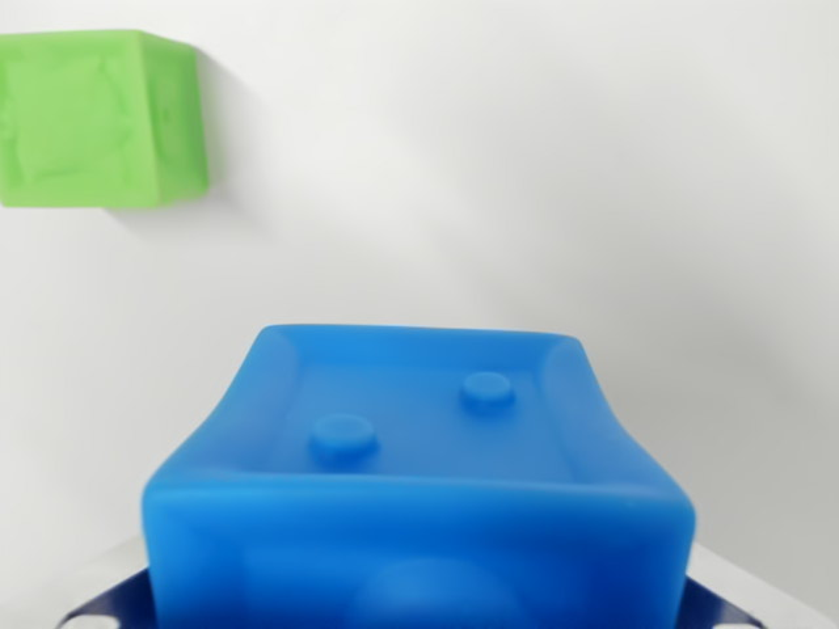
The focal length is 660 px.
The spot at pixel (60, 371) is 0 mm above the tabletop.
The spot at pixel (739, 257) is 0 mm above the tabletop.
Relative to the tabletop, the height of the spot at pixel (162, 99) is 37 mm.
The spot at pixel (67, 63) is 50 mm above the tabletop.
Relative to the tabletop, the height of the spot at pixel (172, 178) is 38 mm.
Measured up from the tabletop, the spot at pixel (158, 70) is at 37 mm.
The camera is 272 mm above the tabletop.
